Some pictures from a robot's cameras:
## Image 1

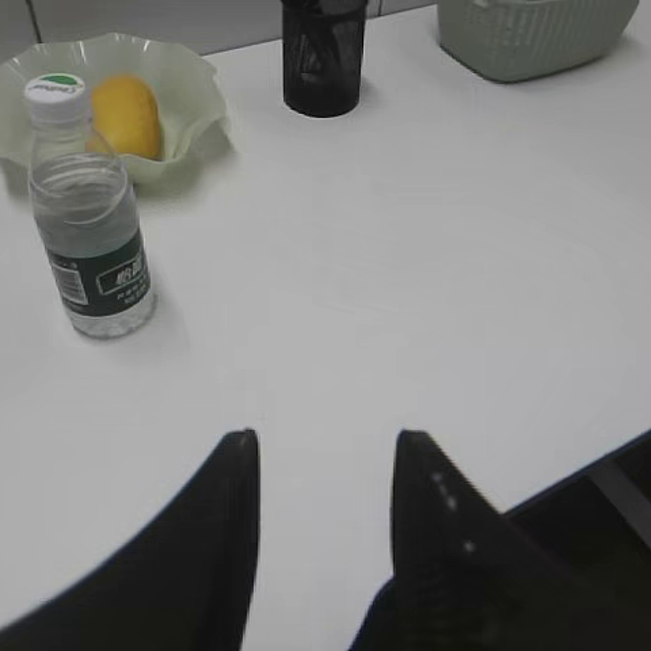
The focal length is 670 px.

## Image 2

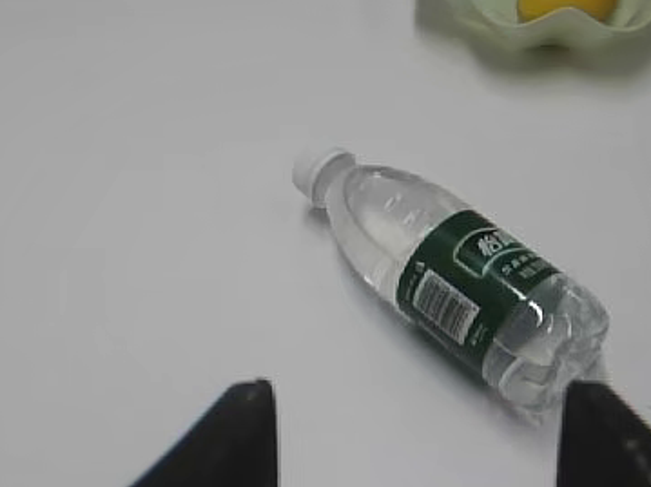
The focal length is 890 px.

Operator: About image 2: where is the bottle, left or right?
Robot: Right.
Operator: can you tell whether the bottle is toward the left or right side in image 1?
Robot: Left.
